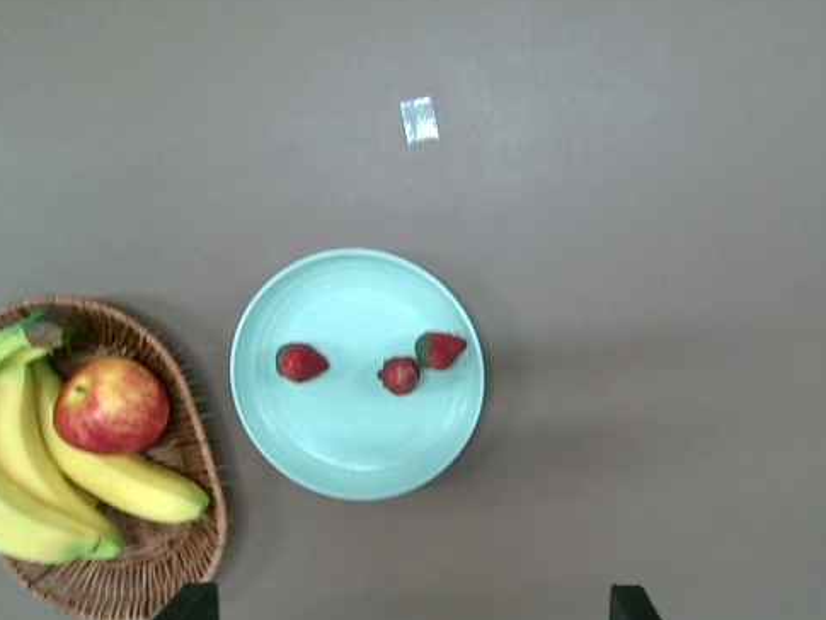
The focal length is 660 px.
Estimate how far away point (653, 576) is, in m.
0.56
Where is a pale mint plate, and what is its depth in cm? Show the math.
Position in the image: (338, 435)
Endpoints: (230, 374), (484, 374)
Apparent span = 484 - 230 = 254 px
Physical span ≈ 19.7 cm
Depth = focal length * physical span / apparent span = 660 * 19.7 / 254 = 51.2 cm
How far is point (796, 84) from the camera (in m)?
0.47
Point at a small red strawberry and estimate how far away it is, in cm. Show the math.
Position in the image: (397, 375)
Endpoints: (386, 388), (415, 359)
Apparent span = sqrt((415 - 386)^2 + (388 - 359)^2) = 41 px
Physical span ≈ 3.1 cm
Depth = focal length * physical span / apparent span = 660 * 3.1 / 41 = 49.9 cm
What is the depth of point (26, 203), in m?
0.52
